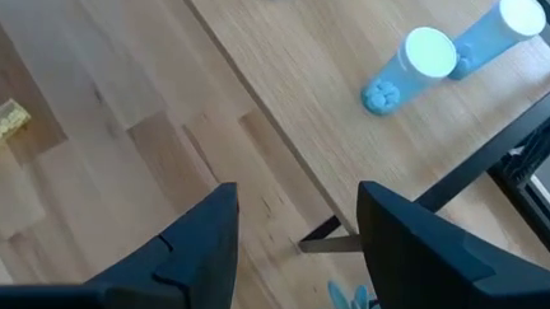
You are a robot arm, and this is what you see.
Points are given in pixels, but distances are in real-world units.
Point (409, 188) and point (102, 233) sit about 25 centimetres from each other.
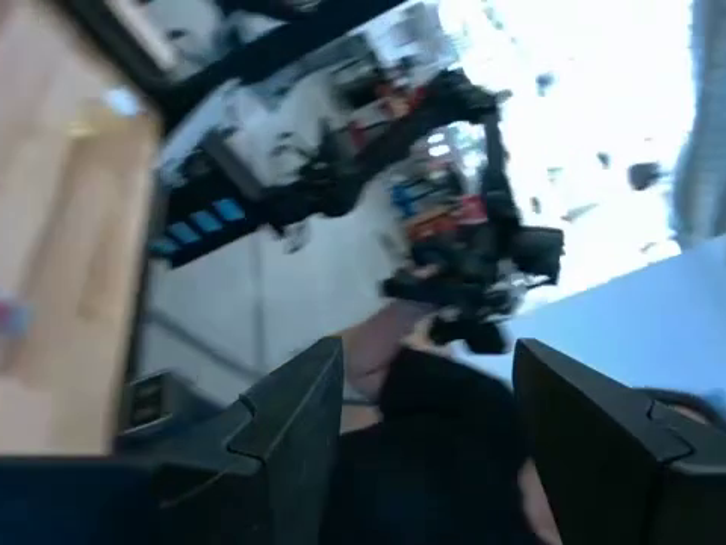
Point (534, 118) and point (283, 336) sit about 259 centimetres from each other.
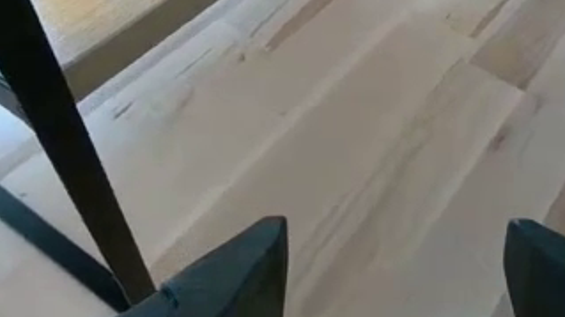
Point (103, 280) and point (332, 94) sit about 15 centimetres from each other.
